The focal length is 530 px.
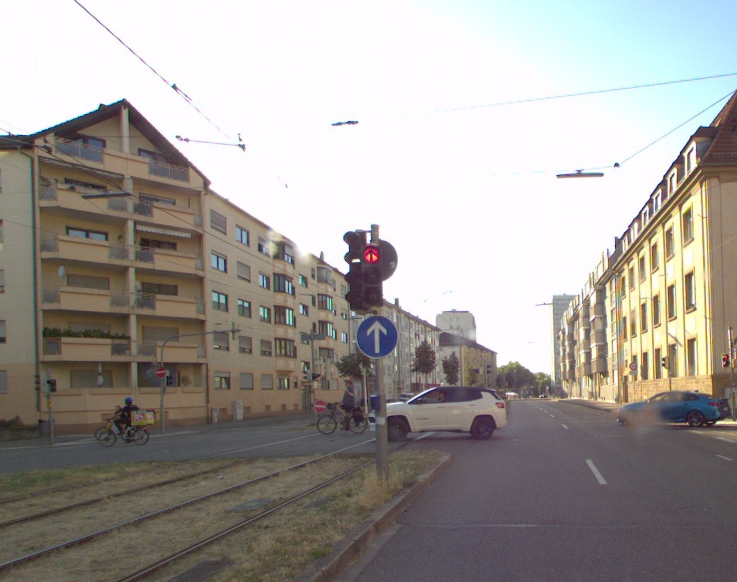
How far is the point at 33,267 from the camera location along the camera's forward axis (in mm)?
36217

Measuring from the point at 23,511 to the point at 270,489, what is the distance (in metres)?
3.10

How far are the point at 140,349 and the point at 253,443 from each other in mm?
19730

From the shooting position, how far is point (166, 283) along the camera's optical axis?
130 ft

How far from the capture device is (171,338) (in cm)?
3901

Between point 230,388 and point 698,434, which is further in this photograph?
point 230,388

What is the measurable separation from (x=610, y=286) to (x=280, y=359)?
1181 inches

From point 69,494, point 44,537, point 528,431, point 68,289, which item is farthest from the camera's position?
point 68,289

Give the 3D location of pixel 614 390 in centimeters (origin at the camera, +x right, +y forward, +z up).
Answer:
(2198, 4392, -843)

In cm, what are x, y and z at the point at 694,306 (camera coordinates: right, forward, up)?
(1658, 2457, -43)

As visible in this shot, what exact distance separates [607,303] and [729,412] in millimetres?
32966

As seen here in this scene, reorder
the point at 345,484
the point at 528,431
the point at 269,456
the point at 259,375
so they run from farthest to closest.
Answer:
the point at 259,375, the point at 528,431, the point at 269,456, the point at 345,484

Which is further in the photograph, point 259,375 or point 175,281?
point 259,375

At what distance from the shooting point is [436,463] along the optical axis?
9694 mm

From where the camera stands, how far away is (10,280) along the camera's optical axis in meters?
36.5

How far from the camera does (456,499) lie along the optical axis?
7.04 meters

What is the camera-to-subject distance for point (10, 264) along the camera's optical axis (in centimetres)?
3658

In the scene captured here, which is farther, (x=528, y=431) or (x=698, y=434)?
(x=528, y=431)

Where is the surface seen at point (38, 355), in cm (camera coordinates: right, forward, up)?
(-1693, 3429, -389)

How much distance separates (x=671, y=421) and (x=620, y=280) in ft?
87.0

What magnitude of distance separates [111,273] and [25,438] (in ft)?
36.2

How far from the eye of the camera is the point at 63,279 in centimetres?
3700

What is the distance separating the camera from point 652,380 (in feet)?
102
